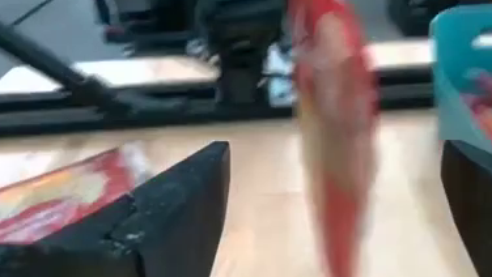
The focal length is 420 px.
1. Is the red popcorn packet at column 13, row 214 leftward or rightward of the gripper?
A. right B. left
B
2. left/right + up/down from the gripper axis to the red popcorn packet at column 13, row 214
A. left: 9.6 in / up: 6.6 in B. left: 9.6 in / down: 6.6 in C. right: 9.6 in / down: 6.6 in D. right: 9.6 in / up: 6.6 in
B
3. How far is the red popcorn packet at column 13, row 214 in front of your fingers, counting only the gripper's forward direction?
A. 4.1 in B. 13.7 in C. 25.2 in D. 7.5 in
D
